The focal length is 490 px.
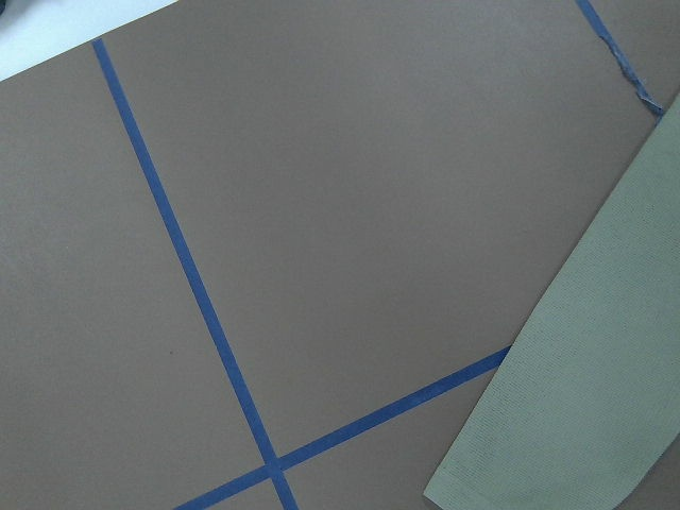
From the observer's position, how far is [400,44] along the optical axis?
16.89 inches

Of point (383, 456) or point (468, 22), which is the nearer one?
point (383, 456)

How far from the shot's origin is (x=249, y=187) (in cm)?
41.3

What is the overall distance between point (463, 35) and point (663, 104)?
0.176 m

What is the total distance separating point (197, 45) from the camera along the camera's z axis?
43.7 cm

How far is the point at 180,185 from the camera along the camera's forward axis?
0.416 meters

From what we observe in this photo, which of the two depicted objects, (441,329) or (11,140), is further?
(11,140)

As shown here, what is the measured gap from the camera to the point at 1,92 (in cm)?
43.7

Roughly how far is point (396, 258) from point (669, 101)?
265 mm

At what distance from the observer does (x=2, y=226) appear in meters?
0.416

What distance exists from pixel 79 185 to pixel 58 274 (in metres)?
0.077

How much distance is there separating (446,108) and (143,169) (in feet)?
0.857

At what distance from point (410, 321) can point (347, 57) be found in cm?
23.2

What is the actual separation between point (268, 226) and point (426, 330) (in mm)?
153

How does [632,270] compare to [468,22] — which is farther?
[468,22]

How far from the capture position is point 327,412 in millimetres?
380

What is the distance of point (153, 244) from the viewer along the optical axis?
1.338 ft

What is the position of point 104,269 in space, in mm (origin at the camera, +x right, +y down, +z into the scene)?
(-194, 9, 406)

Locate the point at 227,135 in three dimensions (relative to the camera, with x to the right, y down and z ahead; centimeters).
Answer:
(-9.6, -10.4, 42.2)

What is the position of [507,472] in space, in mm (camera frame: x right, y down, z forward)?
(124, 159, 367)

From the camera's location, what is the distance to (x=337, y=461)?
0.373 meters
